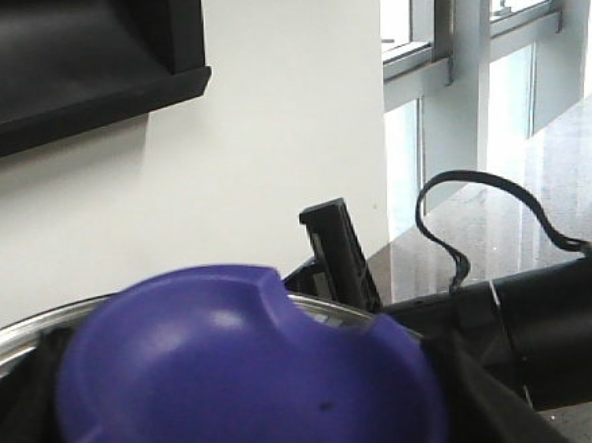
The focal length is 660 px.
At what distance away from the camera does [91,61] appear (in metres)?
0.458

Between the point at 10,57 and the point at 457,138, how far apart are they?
150.8 centimetres

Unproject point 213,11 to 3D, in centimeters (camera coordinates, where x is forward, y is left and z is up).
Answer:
(59.8, 7.5, 19.3)

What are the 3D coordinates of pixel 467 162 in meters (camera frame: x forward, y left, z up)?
(1.800, -0.453, 0.159)

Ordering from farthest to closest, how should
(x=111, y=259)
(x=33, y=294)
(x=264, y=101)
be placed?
(x=264, y=101), (x=111, y=259), (x=33, y=294)

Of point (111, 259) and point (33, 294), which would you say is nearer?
point (33, 294)

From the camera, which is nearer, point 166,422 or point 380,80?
point 166,422

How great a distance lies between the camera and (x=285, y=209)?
0.748m

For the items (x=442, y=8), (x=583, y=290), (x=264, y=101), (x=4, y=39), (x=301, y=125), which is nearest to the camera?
(x=583, y=290)

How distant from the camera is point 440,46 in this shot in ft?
5.679

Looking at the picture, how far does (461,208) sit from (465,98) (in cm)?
78.0

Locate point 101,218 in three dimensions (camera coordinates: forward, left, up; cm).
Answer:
(54.6, 16.2, 0.2)

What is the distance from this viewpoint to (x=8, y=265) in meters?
0.485

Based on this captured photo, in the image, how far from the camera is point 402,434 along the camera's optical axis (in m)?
0.095

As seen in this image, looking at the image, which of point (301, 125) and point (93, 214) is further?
point (301, 125)

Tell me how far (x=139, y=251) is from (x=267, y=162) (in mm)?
187

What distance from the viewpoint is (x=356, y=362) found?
104 mm

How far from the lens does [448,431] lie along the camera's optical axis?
0.306 feet

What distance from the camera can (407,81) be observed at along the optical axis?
165.5 cm

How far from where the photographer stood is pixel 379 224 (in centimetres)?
92.8

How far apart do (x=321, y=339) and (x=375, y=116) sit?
77.5 cm
